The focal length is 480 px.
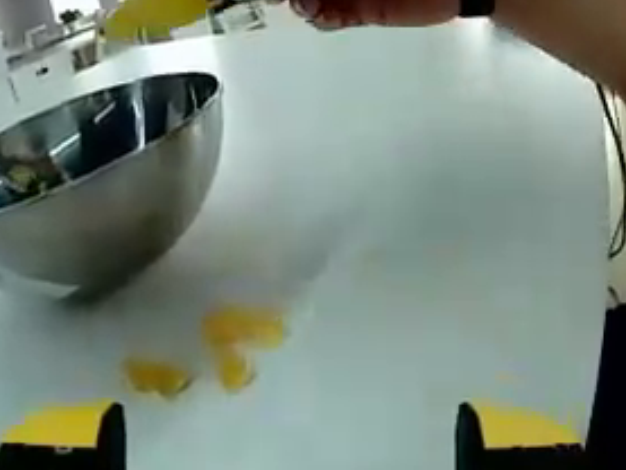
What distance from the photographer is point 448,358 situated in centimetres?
18.2

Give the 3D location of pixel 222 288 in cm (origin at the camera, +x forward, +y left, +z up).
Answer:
(24.8, 4.7, -2.8)

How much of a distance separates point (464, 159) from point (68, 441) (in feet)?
0.97

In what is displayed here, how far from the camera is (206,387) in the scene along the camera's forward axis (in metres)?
0.19

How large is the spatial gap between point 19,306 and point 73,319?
0.188 ft

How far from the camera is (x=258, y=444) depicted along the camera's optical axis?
16.5 centimetres

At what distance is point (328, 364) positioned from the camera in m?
0.19

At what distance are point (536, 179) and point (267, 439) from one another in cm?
21.8

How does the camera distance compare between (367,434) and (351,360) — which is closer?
(367,434)

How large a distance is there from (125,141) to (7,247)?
0.479ft

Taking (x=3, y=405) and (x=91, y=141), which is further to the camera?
(x=91, y=141)

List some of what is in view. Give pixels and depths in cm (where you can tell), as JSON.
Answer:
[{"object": "steel bowl", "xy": [80, 181]}, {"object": "white desk", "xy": [457, 195], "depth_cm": 27.9}]

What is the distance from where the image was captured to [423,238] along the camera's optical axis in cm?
25.1

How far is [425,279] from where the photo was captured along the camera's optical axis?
22.4cm

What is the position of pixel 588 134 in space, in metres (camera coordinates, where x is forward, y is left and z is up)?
(0.308, -0.206, 0.069)

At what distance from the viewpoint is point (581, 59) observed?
241mm

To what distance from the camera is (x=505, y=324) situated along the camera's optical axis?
188mm

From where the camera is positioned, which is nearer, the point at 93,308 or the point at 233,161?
the point at 93,308
